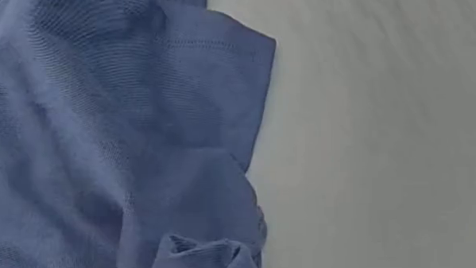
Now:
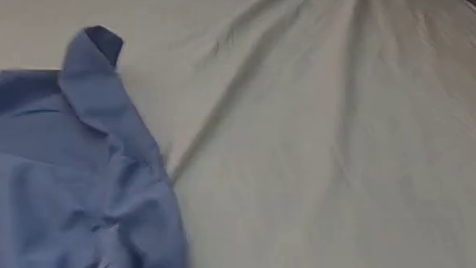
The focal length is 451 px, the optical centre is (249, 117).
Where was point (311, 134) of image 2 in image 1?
out of view
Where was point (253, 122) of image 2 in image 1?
out of view
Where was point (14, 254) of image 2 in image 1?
out of view
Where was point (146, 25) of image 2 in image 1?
out of view
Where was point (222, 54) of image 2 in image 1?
out of view
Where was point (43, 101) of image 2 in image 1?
out of view
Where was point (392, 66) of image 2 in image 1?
out of view
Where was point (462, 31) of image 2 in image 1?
out of view
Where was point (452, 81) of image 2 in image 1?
out of view
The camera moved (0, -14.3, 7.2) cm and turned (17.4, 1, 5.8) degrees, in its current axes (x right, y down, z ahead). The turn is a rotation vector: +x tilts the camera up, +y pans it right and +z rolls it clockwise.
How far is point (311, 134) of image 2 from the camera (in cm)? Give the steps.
Match in image 1: out of view, so can't triangulate
Estimated depth ~ 39.5 cm
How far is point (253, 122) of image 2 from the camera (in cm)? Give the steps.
Match in image 1: out of view, so can't triangulate
Estimated depth ~ 40.8 cm
